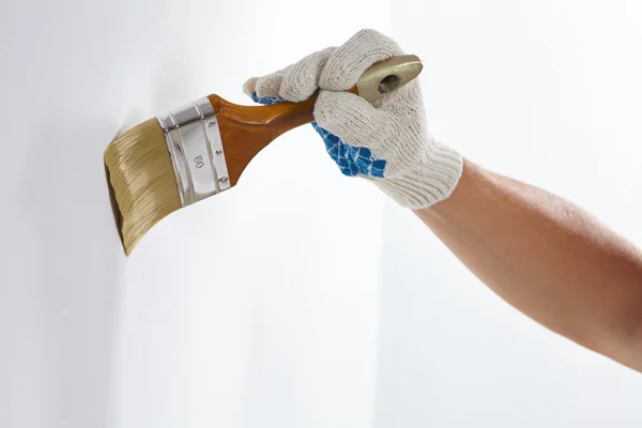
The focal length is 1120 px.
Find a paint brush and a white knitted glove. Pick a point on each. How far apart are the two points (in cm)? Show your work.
Paint brush: at (211, 149), depth ≈ 79.0 cm
White knitted glove: at (365, 124), depth ≈ 82.3 cm
Offset in the image plane ≈ 11.2 cm
Depth offset = 82.3 − 79.0 = 3.3 cm
Distance = √(offset in the image plane² + depth offset²) = √(11.2² + 3.3²) = 11.7 cm
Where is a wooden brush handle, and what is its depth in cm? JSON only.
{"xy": [257, 127], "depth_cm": 81.1}
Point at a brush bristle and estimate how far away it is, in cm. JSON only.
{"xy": [141, 180], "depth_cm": 77.7}
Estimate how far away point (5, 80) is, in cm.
65.7
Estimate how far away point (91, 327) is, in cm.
77.3
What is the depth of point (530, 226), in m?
0.955
